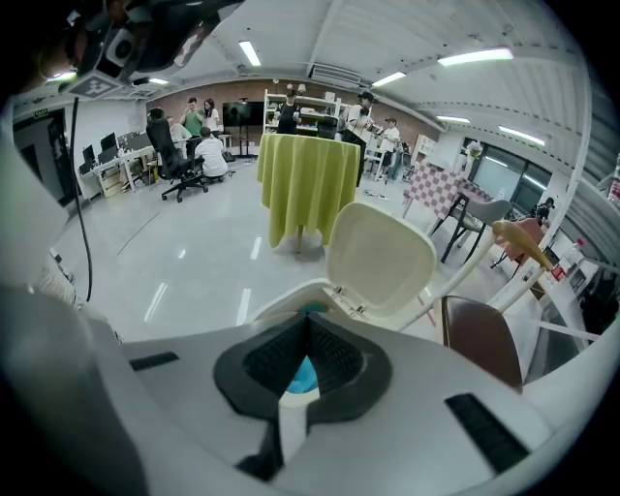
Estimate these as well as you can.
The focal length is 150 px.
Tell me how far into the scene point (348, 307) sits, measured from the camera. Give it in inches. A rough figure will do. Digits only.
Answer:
13
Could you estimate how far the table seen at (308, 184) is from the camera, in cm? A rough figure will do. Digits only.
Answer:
72
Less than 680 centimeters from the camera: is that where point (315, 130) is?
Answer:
Yes.
